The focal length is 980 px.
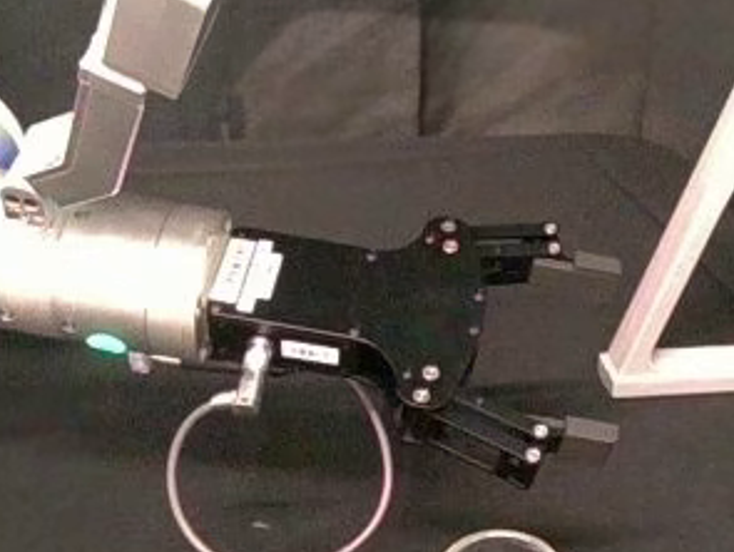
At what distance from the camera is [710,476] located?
45.1 cm

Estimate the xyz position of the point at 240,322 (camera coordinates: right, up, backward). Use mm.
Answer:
(-44, -16, -345)

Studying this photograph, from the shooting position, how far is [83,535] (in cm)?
40.4

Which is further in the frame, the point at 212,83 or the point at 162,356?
the point at 212,83

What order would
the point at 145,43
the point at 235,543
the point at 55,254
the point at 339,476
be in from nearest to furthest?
the point at 145,43
the point at 55,254
the point at 235,543
the point at 339,476

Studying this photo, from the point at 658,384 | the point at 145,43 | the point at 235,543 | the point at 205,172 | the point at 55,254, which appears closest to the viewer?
the point at 145,43

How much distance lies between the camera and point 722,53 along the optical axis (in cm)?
77.0

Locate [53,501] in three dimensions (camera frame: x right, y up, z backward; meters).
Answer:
(-0.135, -0.097, -0.422)

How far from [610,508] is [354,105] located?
17.48 inches

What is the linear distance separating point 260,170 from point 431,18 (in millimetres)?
174

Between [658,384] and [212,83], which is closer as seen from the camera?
[658,384]

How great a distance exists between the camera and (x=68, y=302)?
1.129ft

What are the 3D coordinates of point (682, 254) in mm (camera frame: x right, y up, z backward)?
(149, 10, -457)

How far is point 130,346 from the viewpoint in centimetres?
35.4

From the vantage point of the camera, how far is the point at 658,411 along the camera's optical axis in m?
0.49

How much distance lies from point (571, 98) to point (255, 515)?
50.7 cm

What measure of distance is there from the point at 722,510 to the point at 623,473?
4.8 cm

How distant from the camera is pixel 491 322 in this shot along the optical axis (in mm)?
557

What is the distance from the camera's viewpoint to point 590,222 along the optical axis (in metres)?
0.68

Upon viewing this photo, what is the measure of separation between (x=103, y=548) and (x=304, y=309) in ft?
0.46

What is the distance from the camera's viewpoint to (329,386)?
49.5 cm

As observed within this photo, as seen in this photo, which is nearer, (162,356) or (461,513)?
(162,356)
